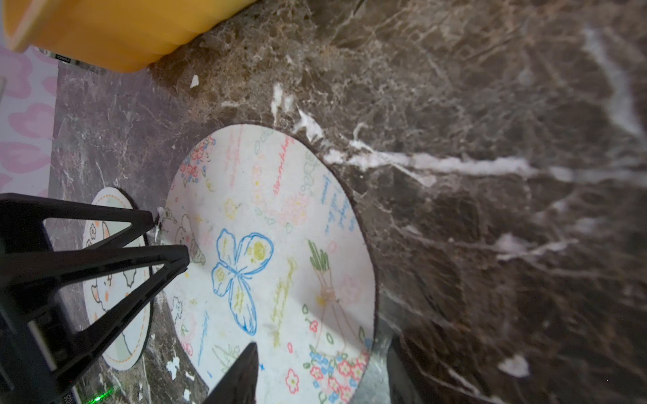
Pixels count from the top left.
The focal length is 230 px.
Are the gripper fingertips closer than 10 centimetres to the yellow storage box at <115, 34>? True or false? false
